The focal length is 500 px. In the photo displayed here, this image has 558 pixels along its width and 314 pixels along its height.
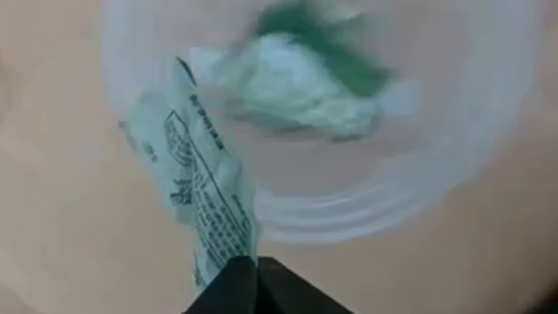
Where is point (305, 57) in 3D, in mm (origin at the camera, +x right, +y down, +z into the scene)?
(9, -35, 180)

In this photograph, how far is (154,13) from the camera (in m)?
0.176

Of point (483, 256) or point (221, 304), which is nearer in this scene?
point (221, 304)

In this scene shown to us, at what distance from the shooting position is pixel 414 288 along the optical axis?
194 mm

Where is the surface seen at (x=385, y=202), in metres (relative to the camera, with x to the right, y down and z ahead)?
(0.038, 0.017, 0.189)

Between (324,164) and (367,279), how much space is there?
4.8 cm

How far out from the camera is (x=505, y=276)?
19.5 cm

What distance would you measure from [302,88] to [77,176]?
0.091 meters

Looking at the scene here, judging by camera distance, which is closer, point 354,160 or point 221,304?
point 221,304

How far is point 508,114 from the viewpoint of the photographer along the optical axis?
0.612 feet

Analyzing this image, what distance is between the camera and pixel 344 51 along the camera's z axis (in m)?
0.181

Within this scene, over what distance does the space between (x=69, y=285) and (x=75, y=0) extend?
11.1 cm

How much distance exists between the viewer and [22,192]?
0.182 metres

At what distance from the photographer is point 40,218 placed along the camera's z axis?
0.603 feet

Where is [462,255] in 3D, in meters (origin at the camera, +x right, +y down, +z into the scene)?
(0.067, 0.037, 0.193)

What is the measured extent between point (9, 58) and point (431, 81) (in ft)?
0.502

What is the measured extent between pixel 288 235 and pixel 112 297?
0.075 metres

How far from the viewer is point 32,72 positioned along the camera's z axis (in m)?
0.176

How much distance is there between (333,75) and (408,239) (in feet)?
0.219

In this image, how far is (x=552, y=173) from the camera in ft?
0.623

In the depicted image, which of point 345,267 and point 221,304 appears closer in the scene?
point 221,304
